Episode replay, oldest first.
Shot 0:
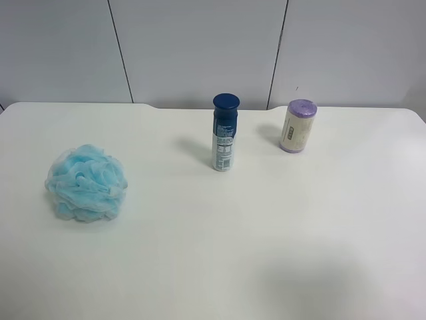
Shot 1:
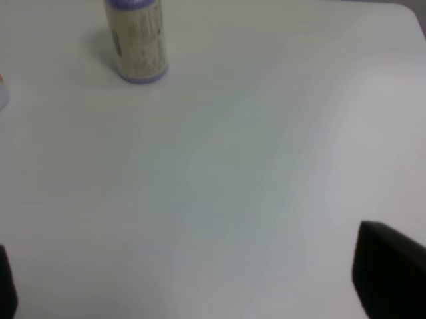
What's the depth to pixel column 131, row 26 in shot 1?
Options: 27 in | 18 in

18 in

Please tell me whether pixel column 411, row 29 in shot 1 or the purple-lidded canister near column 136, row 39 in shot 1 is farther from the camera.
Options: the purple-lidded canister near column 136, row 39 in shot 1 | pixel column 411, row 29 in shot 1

pixel column 411, row 29 in shot 1

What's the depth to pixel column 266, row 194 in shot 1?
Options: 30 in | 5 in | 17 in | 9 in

17 in

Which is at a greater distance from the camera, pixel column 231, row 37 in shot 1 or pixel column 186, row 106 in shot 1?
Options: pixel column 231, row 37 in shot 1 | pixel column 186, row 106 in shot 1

pixel column 231, row 37 in shot 1

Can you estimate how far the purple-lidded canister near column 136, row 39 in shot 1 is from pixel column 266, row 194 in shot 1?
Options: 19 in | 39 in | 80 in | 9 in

9 in

